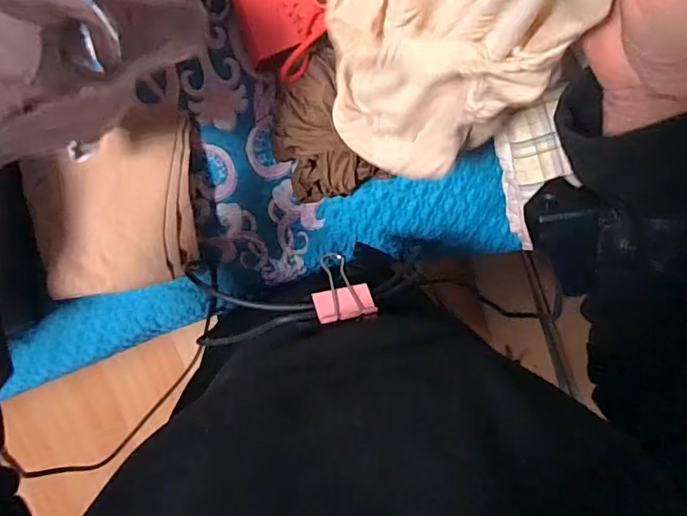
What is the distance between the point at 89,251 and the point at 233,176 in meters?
0.150

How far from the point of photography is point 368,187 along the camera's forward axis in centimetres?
50.9

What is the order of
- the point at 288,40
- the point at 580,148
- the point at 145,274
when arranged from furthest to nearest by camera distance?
1. the point at 145,274
2. the point at 288,40
3. the point at 580,148

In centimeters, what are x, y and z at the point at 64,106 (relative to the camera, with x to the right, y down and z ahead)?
(-16.0, -8.7, 29.0)

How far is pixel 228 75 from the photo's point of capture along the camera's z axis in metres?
0.485

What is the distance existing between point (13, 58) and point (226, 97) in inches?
7.94

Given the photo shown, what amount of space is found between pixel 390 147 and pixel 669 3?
0.250 metres

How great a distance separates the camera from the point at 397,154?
41.5cm

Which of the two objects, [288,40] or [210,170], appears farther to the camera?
[210,170]

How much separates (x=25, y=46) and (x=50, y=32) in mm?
55

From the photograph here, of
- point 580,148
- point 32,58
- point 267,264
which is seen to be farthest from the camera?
point 267,264

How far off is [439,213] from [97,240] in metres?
0.342

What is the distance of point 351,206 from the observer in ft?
1.684

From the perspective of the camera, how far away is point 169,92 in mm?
479

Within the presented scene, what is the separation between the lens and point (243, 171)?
0.492 m

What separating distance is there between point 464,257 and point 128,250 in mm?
356

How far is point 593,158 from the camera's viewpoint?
0.267 m

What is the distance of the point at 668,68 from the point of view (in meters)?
0.197

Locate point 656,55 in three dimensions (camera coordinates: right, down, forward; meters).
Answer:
(0.120, -0.077, 0.193)

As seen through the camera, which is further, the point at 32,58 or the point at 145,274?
the point at 145,274

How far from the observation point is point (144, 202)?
45.8 cm

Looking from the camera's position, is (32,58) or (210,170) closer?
(32,58)

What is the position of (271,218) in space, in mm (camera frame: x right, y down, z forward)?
(-71, -39, 503)
